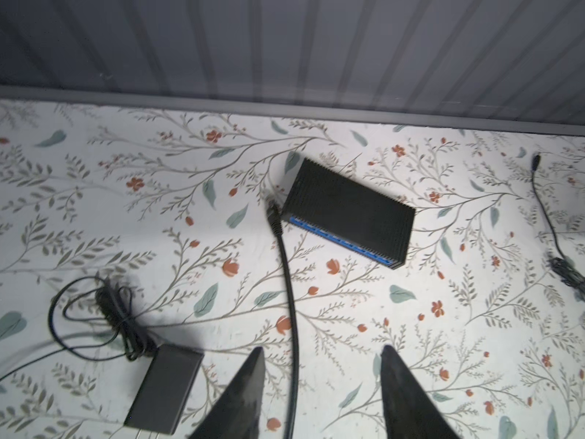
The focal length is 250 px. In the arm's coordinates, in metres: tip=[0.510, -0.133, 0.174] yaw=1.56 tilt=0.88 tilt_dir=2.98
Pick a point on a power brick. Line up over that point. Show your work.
Power brick: pixel (165, 388)
Spot straight below the gripper: (289, 344)
Error right in the picture: about -0.095 m
Error up in the picture: about -0.026 m
Picture right, in the arm's axes = (cos(yaw), sin(yaw)) = (cos(1.56), sin(1.56)) = (0.011, 1.000)
Picture up, in the arm's axes = (-sin(yaw), cos(yaw)) = (-1.000, 0.011)
Move = error right * picture right + error up * picture up = -0.095 * (0.011, 1.000) + (-0.026) * (-1.000, 0.011) = (0.025, -0.095) m
New position = tip + move = (0.510, -0.133) + (0.025, -0.095) = (0.535, -0.228) m
Distance to move = sqrt(0.025^2 + (-0.095)^2) = 0.098 m
Lined up to begin with (within 0.02 m)? 0.098 >= 0.02, so no
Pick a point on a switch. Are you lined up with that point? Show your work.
Switch: pixel (347, 201)
Spot straight below the gripper: (289, 344)
Error right in the picture: about 0.055 m
Error up in the picture: about 0.132 m
Picture right, in the arm's axes = (cos(yaw), sin(yaw)) = (cos(1.56), sin(1.56)) = (0.011, 1.000)
Picture up, in the arm's axes = (-sin(yaw), cos(yaw)) = (-1.000, 0.011)
Move = error right * picture right + error up * picture up = 0.055 * (0.011, 1.000) + 0.132 * (-1.000, 0.011) = (-0.131, 0.056) m
New position = tip + move = (0.510, -0.133) + (-0.131, 0.056) = (0.379, -0.077) m
Distance to move = sqrt((-0.131)^2 + 0.056^2) = 0.142 m
Lined up (within 0.02 m)? 0.142 >= 0.02, so no
